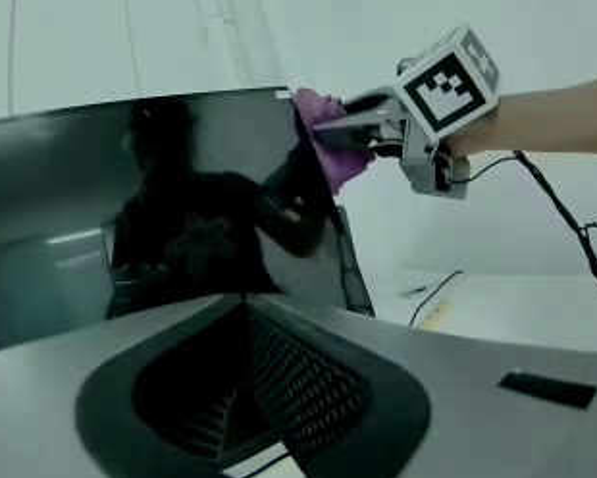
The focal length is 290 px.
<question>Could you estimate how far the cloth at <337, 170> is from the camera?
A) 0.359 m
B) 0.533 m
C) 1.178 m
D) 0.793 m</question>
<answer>A</answer>
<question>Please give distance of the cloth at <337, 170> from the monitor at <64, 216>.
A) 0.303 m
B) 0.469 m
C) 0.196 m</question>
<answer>A</answer>
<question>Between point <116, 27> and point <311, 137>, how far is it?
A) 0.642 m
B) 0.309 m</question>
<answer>A</answer>
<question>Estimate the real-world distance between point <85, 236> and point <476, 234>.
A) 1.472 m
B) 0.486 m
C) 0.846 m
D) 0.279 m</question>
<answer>C</answer>
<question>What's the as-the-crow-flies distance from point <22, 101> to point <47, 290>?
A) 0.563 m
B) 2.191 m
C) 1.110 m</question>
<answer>A</answer>
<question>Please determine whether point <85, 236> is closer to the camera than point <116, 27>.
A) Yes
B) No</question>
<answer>A</answer>
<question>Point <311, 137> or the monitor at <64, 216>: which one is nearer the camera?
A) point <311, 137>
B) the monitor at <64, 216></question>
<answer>B</answer>
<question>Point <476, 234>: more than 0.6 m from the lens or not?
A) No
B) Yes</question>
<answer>B</answer>
